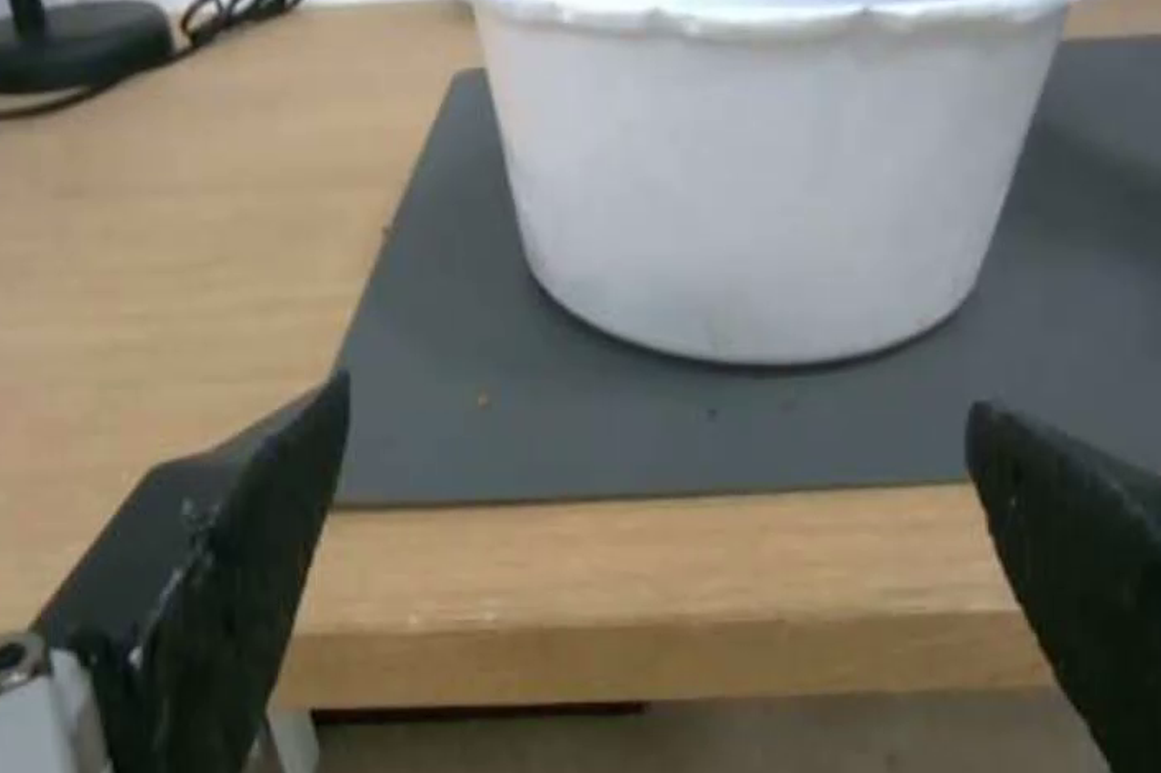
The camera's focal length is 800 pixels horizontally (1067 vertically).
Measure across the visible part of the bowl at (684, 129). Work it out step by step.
Physical size ≈ 18.0 cm
Edges: (499, 129), (1028, 129)
Apparent size = 1028 − 499 = 529 px
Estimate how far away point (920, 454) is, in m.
0.247
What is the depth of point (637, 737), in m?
1.143
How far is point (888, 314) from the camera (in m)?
0.272
